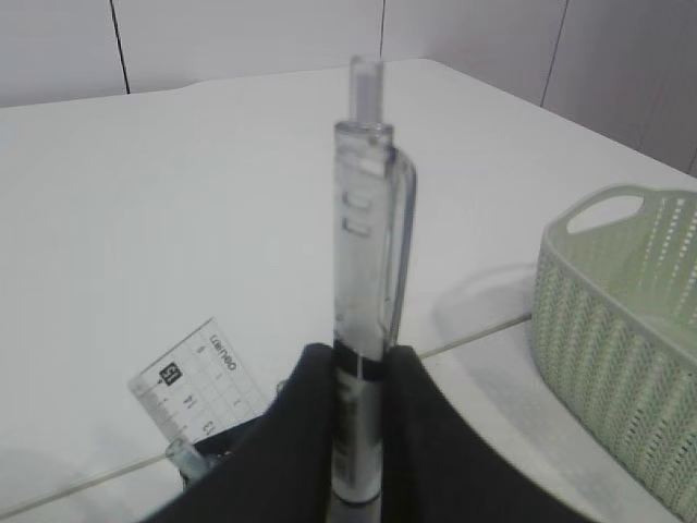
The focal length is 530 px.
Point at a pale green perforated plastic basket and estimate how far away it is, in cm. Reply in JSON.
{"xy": [630, 364], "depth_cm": 24.6}
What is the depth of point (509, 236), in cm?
45.9
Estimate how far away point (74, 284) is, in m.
0.382
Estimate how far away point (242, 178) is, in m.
0.527
